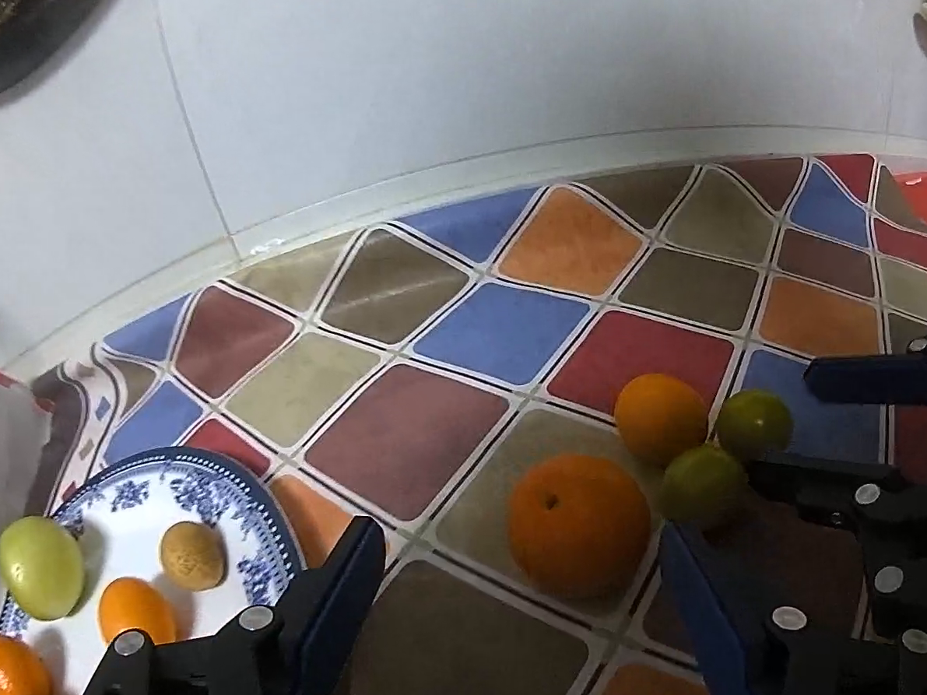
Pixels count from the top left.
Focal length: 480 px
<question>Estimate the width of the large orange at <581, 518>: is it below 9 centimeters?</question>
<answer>yes</answer>
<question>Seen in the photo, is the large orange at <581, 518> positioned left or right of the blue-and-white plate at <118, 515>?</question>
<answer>right</answer>
